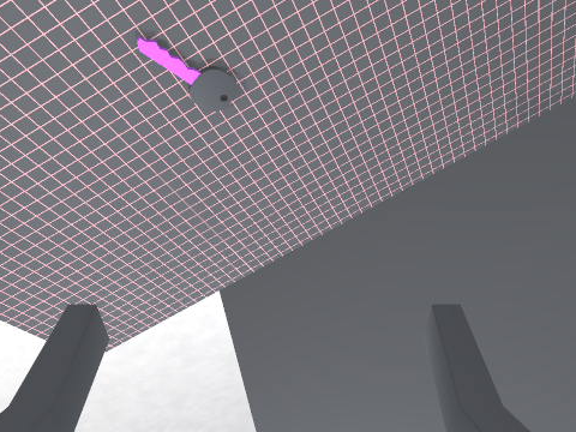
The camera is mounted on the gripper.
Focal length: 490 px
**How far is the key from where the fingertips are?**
139 mm

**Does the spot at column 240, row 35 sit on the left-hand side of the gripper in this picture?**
Yes

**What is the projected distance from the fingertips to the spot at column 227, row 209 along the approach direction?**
152 mm

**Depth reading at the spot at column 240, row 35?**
224 mm

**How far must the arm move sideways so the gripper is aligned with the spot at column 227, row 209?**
Left by 36 mm

